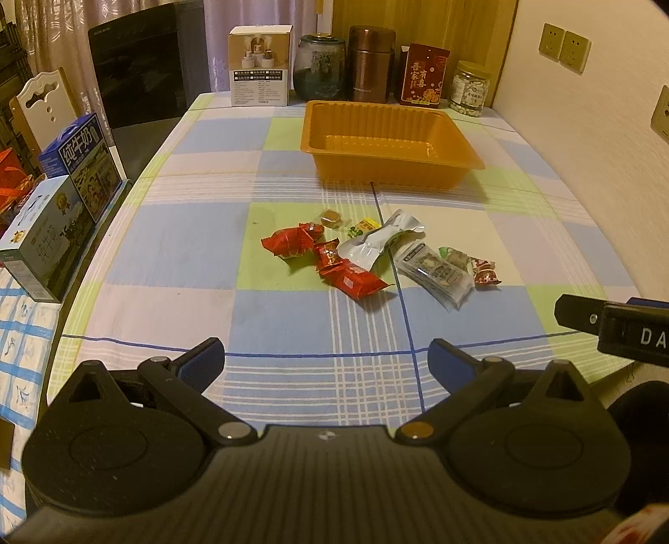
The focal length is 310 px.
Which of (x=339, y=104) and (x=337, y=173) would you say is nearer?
(x=337, y=173)

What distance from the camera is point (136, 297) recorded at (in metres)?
0.302

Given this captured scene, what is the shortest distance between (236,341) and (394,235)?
0.209 meters

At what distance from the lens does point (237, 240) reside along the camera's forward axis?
1.207 ft

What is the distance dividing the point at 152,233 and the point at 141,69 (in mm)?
691

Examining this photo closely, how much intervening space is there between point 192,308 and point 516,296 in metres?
0.374

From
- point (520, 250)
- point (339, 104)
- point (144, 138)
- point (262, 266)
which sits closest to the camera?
point (262, 266)

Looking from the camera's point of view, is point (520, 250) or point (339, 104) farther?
point (339, 104)

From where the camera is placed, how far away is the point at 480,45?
0.631 m

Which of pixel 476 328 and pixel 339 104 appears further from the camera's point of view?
pixel 339 104

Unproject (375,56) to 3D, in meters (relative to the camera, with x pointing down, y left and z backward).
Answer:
(-0.476, -0.112, -0.595)

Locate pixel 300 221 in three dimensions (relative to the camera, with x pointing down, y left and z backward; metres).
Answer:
(-0.055, 0.034, -0.397)

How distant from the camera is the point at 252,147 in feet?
1.700

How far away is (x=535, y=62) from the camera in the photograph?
53.7 cm

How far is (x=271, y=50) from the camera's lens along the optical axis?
0.543 meters

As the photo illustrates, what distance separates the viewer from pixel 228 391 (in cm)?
25.0

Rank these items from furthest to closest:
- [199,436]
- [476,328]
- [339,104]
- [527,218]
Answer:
1. [339,104]
2. [527,218]
3. [476,328]
4. [199,436]

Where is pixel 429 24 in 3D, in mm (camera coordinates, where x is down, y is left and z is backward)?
(-619, -265, -597)

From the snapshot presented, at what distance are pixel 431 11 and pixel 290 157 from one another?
57.2 centimetres

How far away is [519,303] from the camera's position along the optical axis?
0.325 metres

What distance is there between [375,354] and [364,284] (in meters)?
0.069

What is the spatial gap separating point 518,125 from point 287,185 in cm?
68.2

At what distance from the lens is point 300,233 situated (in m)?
0.327
